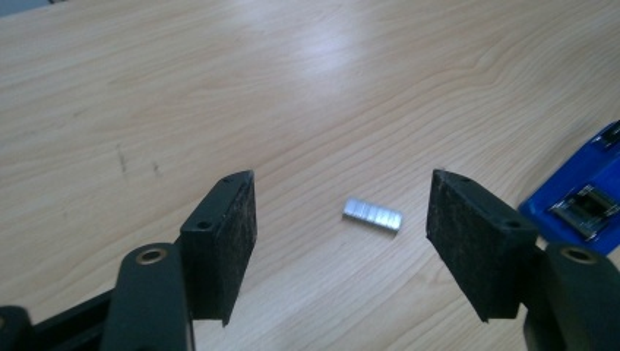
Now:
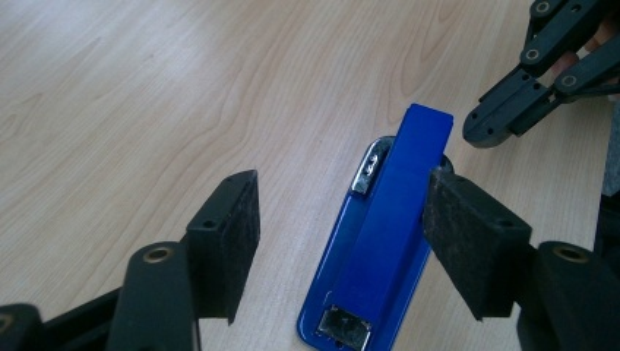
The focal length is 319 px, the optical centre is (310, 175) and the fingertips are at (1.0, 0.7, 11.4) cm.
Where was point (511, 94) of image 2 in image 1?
out of view
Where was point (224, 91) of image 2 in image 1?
[482, 50]
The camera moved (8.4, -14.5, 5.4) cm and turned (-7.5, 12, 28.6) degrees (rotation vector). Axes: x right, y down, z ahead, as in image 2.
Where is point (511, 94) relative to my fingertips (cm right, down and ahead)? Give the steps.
Match in image 1: out of view, so can't triangulate
Estimated depth ≈ 15.2 cm
Right of the camera = (x − centre x) × depth ÷ focal length = (511 − 310) × 15.2 ÷ 319 = 9.6 cm
Down from the camera = (y − centre y) × depth ÷ focal length = (94 − 175) × 15.2 ÷ 319 = -3.9 cm
From the fingertips = (right, down, depth) − fingertips = (9.6, -3.9, 15.2) − (1.0, 0.7, 11.4) = (8.6, -4.6, 3.8) cm
If I closed now, would that point be between the fingertips? no
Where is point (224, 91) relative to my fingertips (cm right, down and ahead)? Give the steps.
Match in image 1: (482, 50)
Lens distortion: small
Corrected for the turn = (482, 50) rotated by (7.5, -12, -28.6) degrees = (326, -43)
Shift in y = -43 − 91 = -134 px
Pixels from centre = -43 − 175 = -218 px
Depth = (focal length × move down − pixels from centre × move ahead) ÷ shift = (319 × (-14.5) − (-218) × 5.4) ÷ (-134) = (-4625.5 − (-1177.2)) ÷ (-134) = -3448.3 ÷ (-134) = 25.7 cm
Right of the camera = (x − centre x) × depth ÷ focal length = (224 − 310) × 25.7 ÷ 319 = -6.9 cm
Down from the camera = (y − centre y) × depth ÷ focal length = (91 − 175) × 25.7 ÷ 319 = -6.8 cm
From the fingertips = (right, down, depth) − fingertips = (-6.9, -6.8, 25.7) − (1.0, 0.7, 11.4) = (-7.9, -7.5, 14.3) cm
If I closed now, would that point be between the fingertips? no
